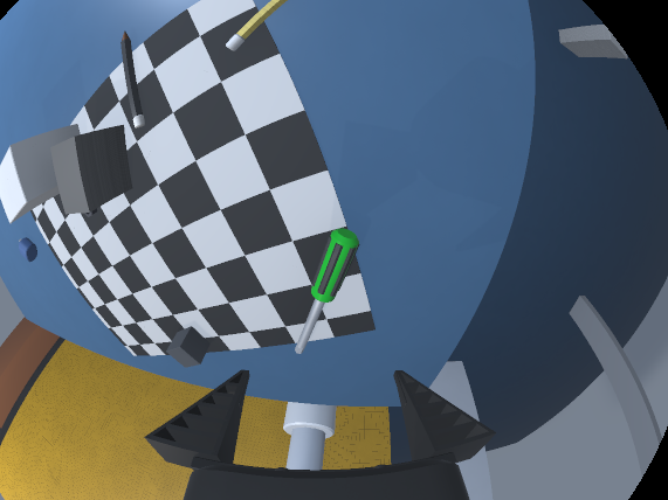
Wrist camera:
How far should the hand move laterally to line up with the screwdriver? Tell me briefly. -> About 0.5 centimeters to the right, I think.
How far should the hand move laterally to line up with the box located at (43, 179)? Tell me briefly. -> About 22.0 centimeters to the left, I think.
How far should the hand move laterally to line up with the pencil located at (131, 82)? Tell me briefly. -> About 13.7 centimeters to the left, I think.
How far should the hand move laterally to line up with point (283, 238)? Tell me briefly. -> About 2.8 centimeters to the left, I think.
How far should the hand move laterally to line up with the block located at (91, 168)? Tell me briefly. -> About 16.1 centimeters to the left, I think.
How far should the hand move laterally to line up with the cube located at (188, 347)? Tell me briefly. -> About 13.8 centimeters to the left, I think.
